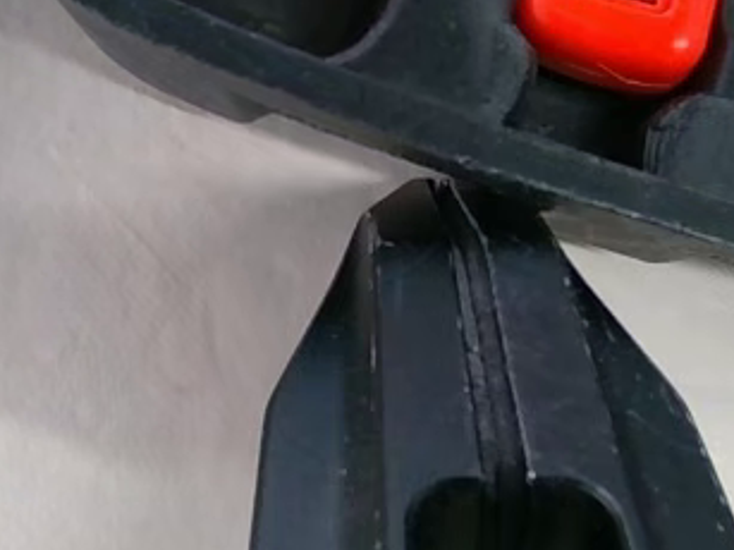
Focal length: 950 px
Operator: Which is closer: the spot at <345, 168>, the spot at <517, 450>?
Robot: The spot at <517, 450>.
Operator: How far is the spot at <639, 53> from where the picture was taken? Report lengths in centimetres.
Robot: 9.1 cm.
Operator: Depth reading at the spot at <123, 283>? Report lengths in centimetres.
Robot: 10.5 cm.
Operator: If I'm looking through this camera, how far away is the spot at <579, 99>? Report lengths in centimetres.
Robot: 9.2 cm.
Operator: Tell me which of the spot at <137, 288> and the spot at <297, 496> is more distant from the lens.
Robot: The spot at <137, 288>.
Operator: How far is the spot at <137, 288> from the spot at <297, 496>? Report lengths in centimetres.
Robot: 4.9 cm.
